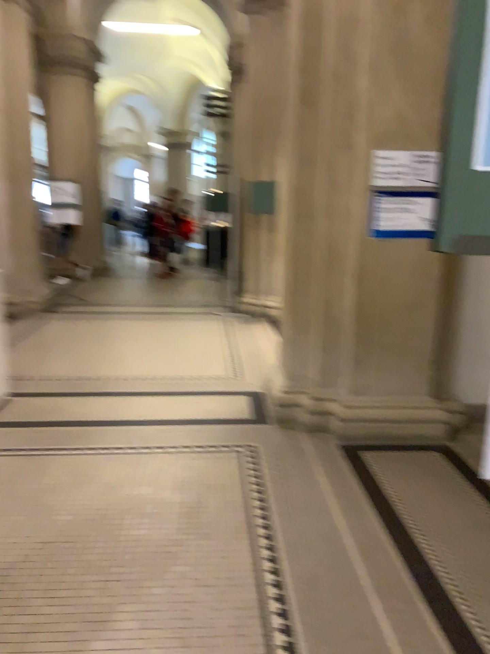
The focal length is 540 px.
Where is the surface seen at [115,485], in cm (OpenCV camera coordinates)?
(-70, 85, 289)

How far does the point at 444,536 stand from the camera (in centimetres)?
250

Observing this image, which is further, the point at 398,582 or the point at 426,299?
the point at 426,299

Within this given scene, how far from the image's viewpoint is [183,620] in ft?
6.45

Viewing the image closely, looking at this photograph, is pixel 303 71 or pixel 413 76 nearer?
pixel 413 76

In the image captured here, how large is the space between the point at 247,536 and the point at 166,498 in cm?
52

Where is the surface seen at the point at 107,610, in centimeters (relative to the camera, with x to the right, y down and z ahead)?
(-51, 105, 201)

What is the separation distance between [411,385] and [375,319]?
20.7 inches

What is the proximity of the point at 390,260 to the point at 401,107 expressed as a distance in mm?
906

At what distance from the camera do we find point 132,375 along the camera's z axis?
468 cm

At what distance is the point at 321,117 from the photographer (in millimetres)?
3436

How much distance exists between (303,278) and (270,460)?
1.24 metres

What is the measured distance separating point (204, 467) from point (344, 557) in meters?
1.03

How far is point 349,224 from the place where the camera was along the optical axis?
135 inches

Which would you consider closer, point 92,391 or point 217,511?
point 217,511

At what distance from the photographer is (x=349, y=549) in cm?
240

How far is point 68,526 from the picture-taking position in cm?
252

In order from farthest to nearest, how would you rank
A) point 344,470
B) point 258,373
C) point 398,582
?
point 258,373 → point 344,470 → point 398,582

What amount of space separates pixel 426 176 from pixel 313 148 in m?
0.73

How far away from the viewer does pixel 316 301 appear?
12.0ft

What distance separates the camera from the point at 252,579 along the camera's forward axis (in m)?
2.19

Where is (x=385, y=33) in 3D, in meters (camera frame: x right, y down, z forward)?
(0.80, -1.68, 3.13)

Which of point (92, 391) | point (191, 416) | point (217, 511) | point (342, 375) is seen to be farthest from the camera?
point (92, 391)
